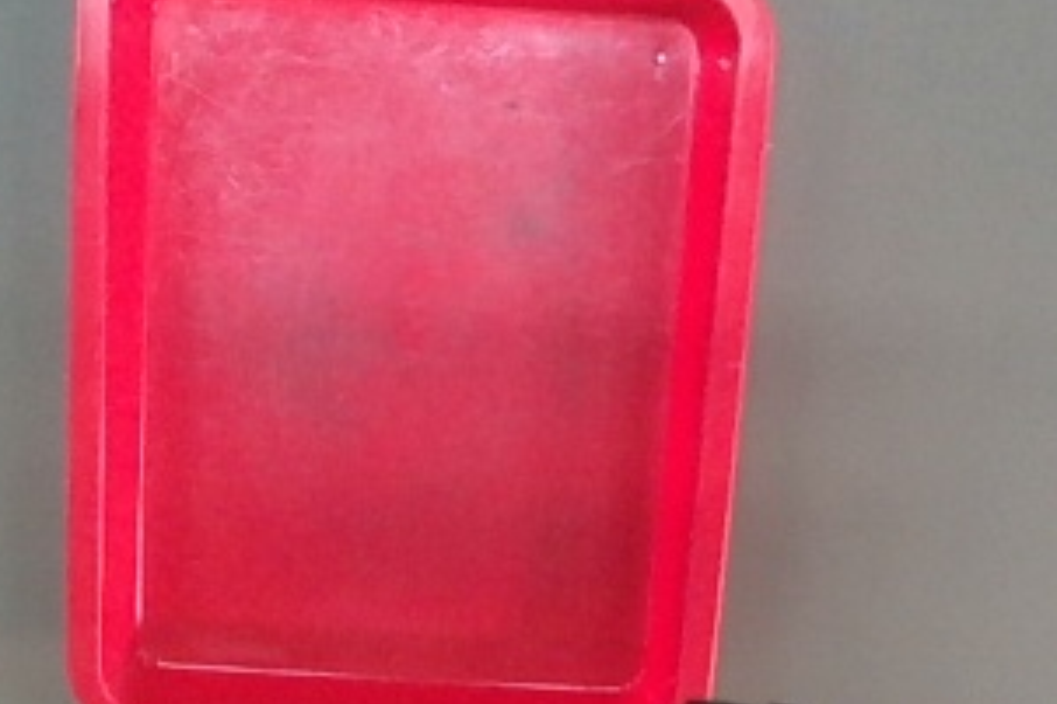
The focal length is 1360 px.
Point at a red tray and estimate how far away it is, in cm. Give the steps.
Pixel: (418, 201)
Opposite edges: (75, 329), (742, 365)
Apparent span = √((742 - 75)² + (365 - 329)²) = 668 px
Physical span ≈ 26.3 cm
Distance from the camera = focal length · physical span / apparent span = 1360 · 26.3 / 668 = 53.5 cm
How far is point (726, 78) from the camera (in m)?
0.526
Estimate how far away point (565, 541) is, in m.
0.576
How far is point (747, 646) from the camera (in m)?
0.584
